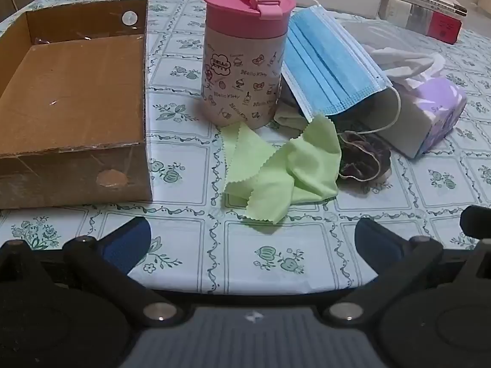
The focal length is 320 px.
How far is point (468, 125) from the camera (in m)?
0.415
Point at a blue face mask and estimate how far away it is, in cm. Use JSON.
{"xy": [330, 61], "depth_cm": 32.8}
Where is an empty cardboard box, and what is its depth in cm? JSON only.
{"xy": [49, 112], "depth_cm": 31.4}
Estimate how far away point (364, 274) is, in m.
0.223
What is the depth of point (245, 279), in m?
0.217
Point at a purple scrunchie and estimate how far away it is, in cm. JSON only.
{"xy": [364, 159], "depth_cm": 28.4}
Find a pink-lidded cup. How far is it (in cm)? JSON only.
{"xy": [245, 52], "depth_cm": 28.7}
